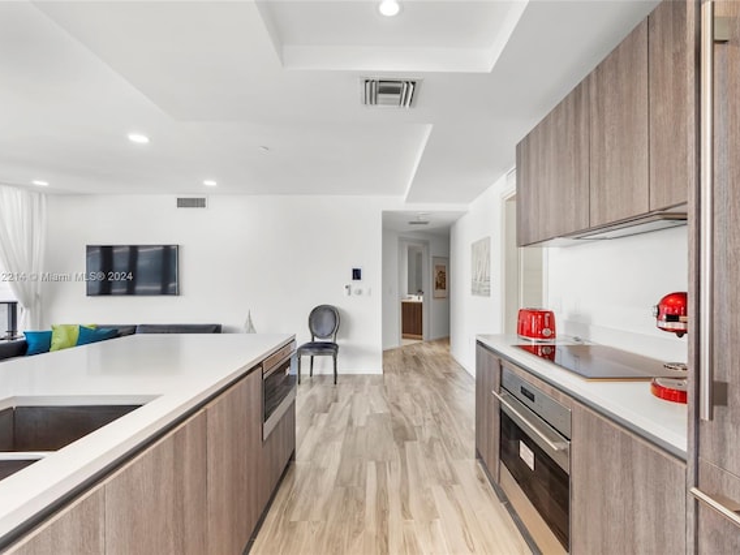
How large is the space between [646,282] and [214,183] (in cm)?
465

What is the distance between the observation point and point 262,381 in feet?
6.15

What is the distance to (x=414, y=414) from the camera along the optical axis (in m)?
3.54

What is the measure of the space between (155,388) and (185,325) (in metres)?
4.45

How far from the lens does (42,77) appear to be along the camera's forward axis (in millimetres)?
2348

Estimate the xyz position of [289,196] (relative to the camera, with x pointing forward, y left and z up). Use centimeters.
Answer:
(531, 114, 117)

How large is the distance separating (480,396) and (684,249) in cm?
143

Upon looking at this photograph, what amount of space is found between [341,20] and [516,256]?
286 centimetres

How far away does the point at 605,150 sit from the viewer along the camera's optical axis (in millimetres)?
1505

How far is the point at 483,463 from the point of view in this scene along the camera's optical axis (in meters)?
2.42

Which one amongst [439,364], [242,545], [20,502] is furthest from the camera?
[439,364]

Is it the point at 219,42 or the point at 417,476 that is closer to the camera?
the point at 219,42

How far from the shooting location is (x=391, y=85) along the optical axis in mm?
1996

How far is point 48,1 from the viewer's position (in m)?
1.45

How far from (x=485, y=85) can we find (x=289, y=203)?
3794mm

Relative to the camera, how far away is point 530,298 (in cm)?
363

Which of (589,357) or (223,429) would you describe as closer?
(223,429)

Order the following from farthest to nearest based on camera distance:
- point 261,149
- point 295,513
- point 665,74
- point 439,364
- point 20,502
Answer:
point 439,364
point 261,149
point 295,513
point 665,74
point 20,502

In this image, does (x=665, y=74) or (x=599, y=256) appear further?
(x=599, y=256)

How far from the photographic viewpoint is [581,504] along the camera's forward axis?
1.24 metres

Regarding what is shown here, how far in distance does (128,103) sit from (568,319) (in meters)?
3.46

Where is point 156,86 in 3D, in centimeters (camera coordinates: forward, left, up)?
(205, 116, 105)

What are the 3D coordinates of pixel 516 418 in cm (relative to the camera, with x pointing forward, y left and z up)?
(180, -73, -70)
